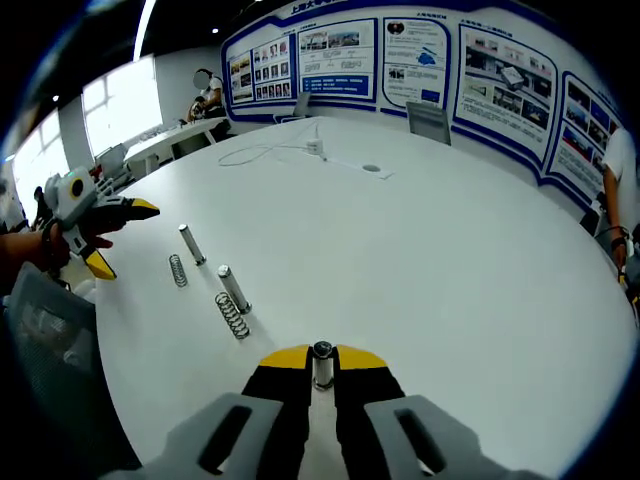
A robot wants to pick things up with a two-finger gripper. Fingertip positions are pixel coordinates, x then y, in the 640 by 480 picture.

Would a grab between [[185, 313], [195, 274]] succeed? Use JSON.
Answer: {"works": false, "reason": "misses"}

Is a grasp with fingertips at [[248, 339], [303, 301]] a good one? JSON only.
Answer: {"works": false, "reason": "misses"}

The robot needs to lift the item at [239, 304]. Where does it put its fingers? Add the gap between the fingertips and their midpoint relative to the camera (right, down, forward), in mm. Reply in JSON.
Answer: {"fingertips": [[218, 279], [245, 313]], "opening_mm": 52, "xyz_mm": [-84, 42, 174]}

